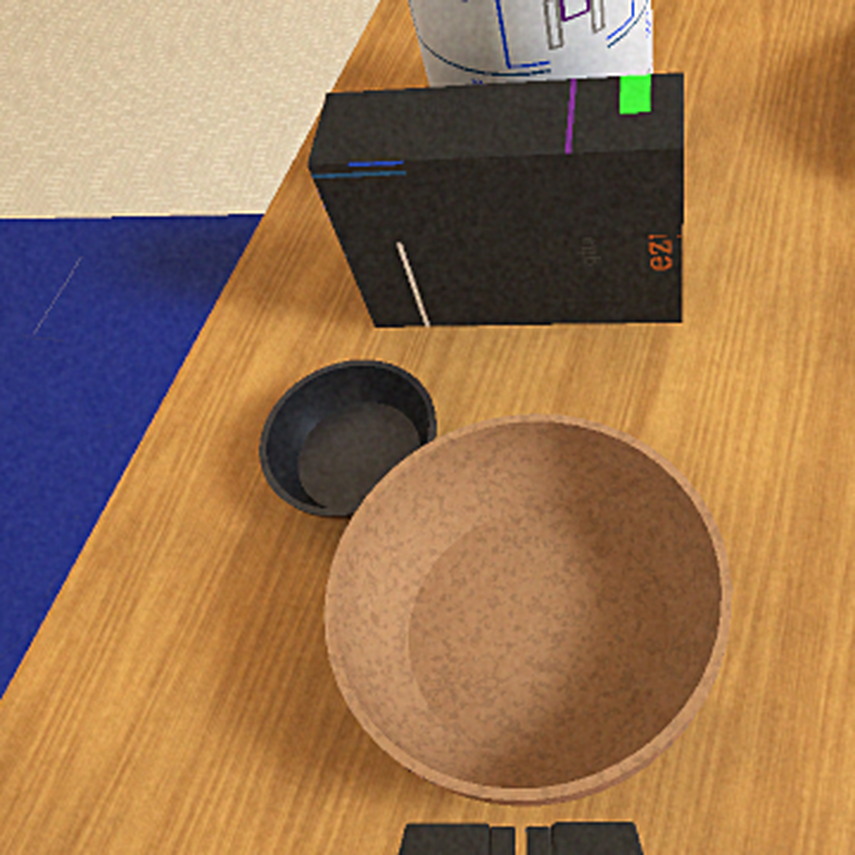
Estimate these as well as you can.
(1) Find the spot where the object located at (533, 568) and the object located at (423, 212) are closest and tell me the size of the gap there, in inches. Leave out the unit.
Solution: 2.2
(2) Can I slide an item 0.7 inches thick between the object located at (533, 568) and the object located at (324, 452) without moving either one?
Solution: no
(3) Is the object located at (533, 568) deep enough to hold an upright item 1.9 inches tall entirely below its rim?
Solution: no
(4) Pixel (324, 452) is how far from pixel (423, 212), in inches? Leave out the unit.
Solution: 3.1
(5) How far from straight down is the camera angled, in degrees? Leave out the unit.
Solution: 34
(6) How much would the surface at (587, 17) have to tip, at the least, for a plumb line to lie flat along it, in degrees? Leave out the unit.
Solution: 0
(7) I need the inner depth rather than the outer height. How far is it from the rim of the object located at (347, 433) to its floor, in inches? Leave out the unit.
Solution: 0.5
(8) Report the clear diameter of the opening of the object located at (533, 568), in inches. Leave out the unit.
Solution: 3.6
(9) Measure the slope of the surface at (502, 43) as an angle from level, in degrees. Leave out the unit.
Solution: 90
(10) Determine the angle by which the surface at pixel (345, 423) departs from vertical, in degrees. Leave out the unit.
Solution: 90
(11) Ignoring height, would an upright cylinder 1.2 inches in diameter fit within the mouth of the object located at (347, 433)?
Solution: yes
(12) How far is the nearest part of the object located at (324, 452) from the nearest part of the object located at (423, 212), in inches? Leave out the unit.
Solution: 0.9
